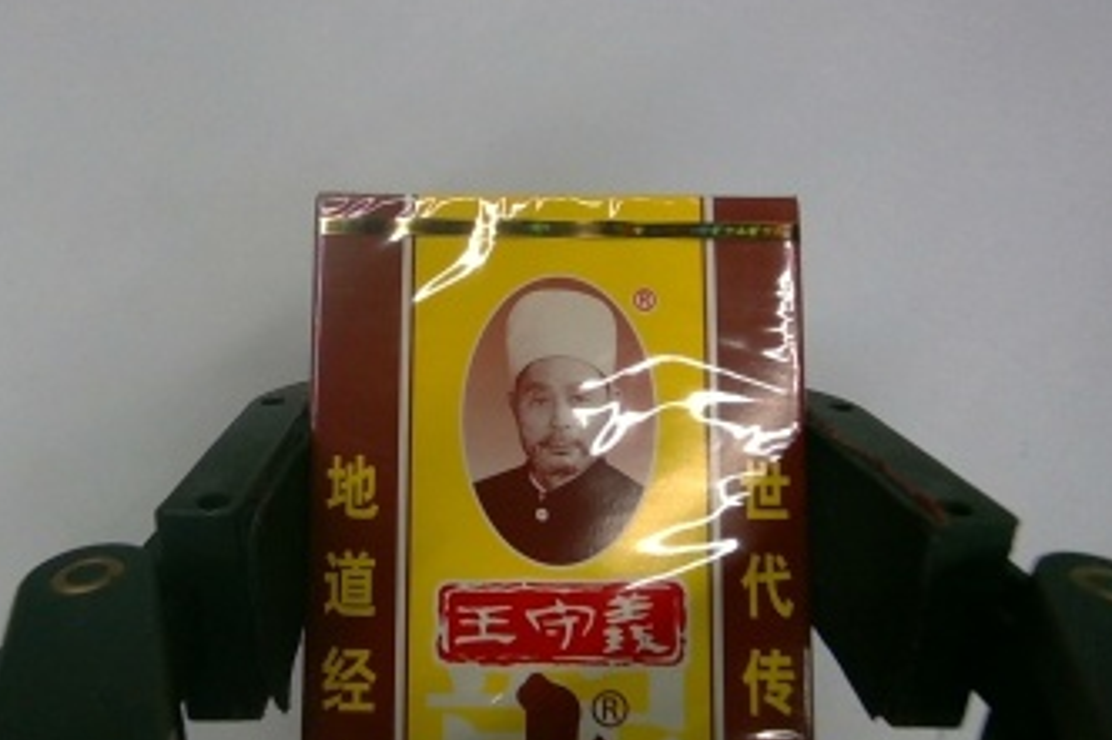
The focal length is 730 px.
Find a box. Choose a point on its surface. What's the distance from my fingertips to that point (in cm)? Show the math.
Where the fingertips would meet: at (537, 440), depth ~ 11.4 cm
Box: at (557, 637), depth ~ 7.3 cm
Forward = object depth - fingertip depth = 7.3 - 11.4 = -4.1 cm
Right of the fingertips ~ -0.1 cm
Down from the fingertips ~ 1.7 cm
Straight-line distance = sqrt(forward**2 + right**2 + down**2) = sqrt((-4.1)**2 + (-0.1)**2 + 1.7**2) = 4.4 cm
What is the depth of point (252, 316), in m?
0.15
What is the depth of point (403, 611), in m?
0.07
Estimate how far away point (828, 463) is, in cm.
7.6
